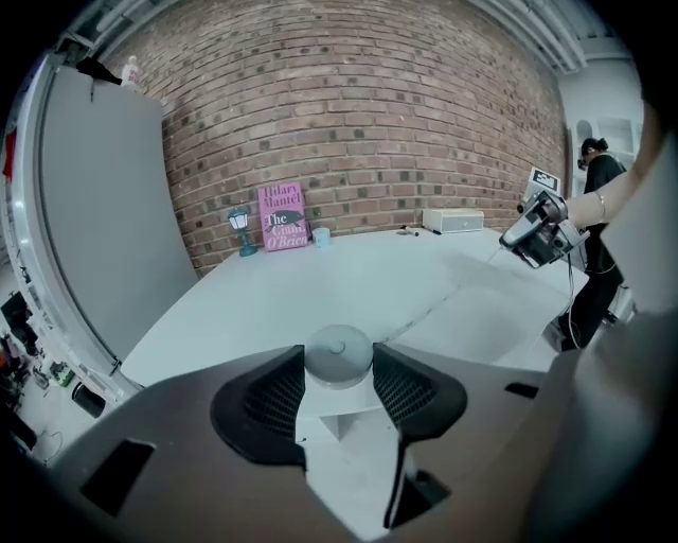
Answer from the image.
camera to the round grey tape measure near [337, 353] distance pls Looks like 95 mm.
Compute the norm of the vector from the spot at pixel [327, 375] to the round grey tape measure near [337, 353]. I get 15 mm.
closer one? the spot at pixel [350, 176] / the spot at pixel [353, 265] The spot at pixel [353, 265] is closer to the camera.
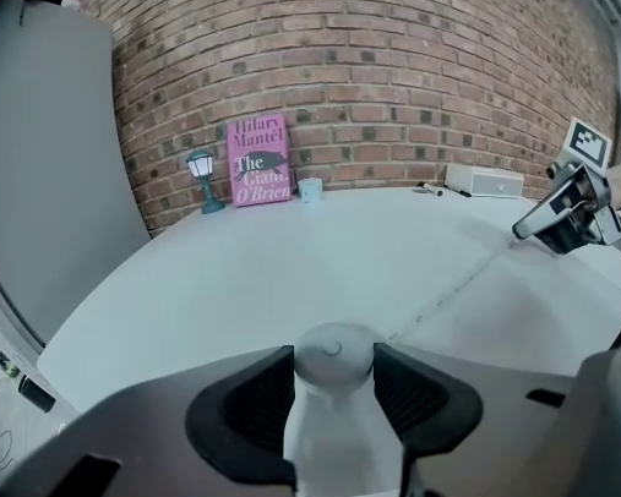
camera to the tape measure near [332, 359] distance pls Looks like 94 mm.
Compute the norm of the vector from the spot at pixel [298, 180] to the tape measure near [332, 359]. I get 543 mm.
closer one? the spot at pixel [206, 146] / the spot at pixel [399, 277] The spot at pixel [399, 277] is closer to the camera.
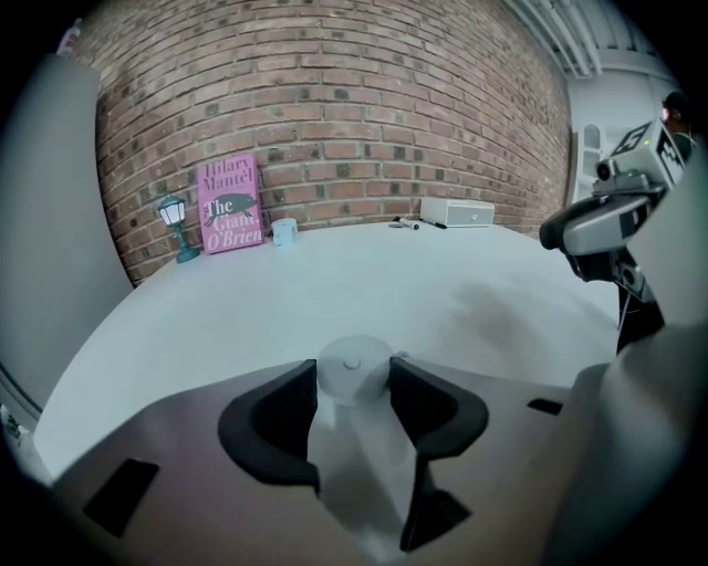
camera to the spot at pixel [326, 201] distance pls Looks like 472 mm.
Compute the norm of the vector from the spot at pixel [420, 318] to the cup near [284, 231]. I get 366 mm.
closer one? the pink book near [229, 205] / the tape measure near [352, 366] The tape measure is closer to the camera.
